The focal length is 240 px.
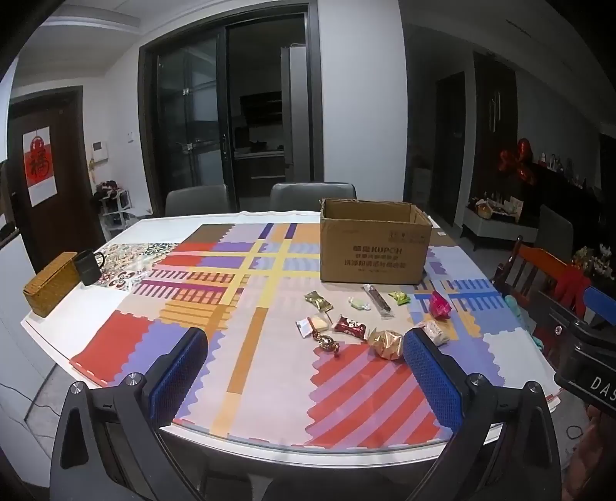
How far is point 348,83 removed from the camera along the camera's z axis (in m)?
1.230

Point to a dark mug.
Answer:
(89, 265)

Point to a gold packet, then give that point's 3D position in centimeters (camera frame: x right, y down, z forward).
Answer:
(387, 344), at (12.7, 12.6, 33.3)

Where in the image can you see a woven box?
(52, 283)

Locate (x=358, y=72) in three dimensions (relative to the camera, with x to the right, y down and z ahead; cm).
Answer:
(35.7, -126.5, 117.5)

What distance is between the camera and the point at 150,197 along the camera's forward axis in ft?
5.852

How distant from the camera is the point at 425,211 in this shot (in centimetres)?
319.1

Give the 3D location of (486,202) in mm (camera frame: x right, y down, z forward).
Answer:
(1925, -637, 1914)

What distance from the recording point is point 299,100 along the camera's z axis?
1.457m

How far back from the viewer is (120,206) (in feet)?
5.445

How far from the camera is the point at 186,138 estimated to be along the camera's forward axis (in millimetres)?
1608

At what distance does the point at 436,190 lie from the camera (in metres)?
3.152

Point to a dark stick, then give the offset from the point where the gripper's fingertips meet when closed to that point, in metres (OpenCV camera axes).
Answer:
(378, 300), offset (0.142, 0.039, 0.308)

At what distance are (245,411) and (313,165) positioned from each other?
167.3 centimetres

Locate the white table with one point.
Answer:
[77, 308]

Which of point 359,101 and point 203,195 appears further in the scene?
point 359,101

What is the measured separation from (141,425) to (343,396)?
302 mm

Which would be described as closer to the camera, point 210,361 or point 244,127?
point 210,361

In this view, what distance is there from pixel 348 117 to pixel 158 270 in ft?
4.737

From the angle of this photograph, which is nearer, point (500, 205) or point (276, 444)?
point (276, 444)

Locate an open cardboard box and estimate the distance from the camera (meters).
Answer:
[375, 246], 0.464 meters

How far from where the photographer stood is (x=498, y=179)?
194.4 cm

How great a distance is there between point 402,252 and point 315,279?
0.666 feet
